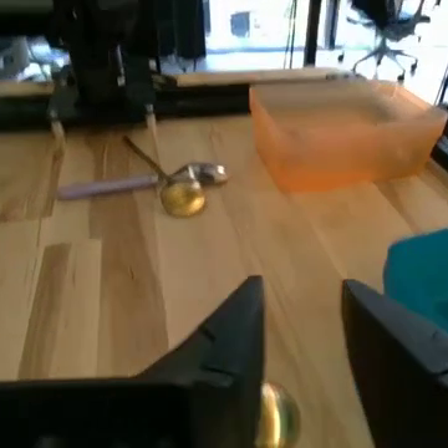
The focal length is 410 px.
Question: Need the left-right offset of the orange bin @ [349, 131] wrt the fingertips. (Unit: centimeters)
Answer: 5.8 centimetres right.

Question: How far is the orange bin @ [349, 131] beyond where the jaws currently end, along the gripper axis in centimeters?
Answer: Around 29.1 centimetres.

